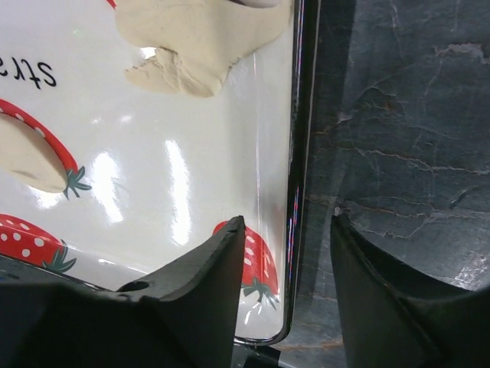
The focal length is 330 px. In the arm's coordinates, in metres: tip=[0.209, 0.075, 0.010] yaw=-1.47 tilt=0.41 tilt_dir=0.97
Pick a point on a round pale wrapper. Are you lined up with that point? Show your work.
Round pale wrapper: at (14, 145)
Going straight down, the gripper lands at: (291, 215)
Error right in the picture ≈ -0.168 m
Error up in the picture ≈ 0.011 m
Picture right, in the arm's axes = (cos(yaw), sin(yaw)) = (cos(-1.47), sin(-1.47)) = (0.101, -0.995)
Picture up, in the arm's axes = (-sin(yaw), cos(yaw)) = (0.995, 0.101)
Move = error right × picture right + error up × picture up = -0.168 × (0.101, -0.995) + 0.011 × (0.995, 0.101) = (-0.006, 0.168) m
New position = tip + move = (0.209, 0.075) + (-0.006, 0.168) = (0.203, 0.243) m
Length of the move = √((-0.006)² + 0.168²) = 0.168 m
Lined up (within 0.02 m)? 0.168 ≥ 0.02, so no
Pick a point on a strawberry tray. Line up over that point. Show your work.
Strawberry tray: at (181, 161)
Going straight down, the gripper lands at: (291, 215)
Error right in the picture ≈ -0.054 m
Error up in the picture ≈ 0.020 m
Picture right, in the arm's axes = (cos(yaw), sin(yaw)) = (cos(-1.47), sin(-1.47)) = (0.101, -0.995)
Picture up, in the arm's axes = (-sin(yaw), cos(yaw)) = (0.995, 0.101)
Move = error right × picture right + error up × picture up = -0.054 × (0.101, -0.995) + 0.020 × (0.995, 0.101) = (0.014, 0.056) m
New position = tip + move = (0.209, 0.075) + (0.014, 0.056) = (0.223, 0.131) m
Length of the move = √(0.014² + 0.056²) = 0.058 m
Lined up already (within 0.02 m)? 0.058 ≥ 0.02, so no
